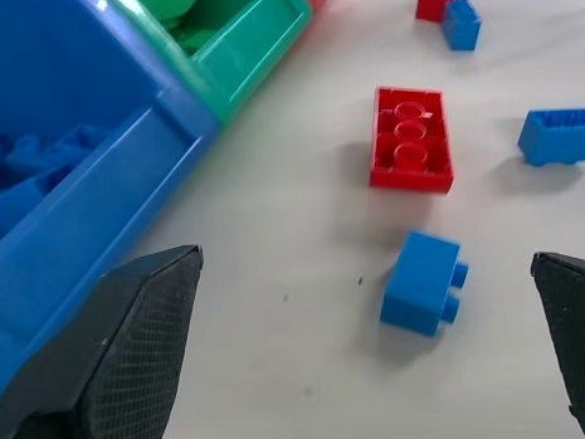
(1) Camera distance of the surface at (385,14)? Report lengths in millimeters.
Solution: Looks like 337 mm.
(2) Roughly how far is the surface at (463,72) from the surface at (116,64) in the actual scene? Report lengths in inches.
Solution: Roughly 7.5 in in a straight line.
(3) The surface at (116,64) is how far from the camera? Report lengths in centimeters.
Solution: The camera is 18.4 cm from the surface at (116,64).
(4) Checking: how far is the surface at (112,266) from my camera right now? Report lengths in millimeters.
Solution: That's 154 mm.
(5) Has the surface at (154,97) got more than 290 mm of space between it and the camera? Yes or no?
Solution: No.
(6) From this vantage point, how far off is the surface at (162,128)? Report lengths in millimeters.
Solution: The camera is 182 mm from the surface at (162,128).
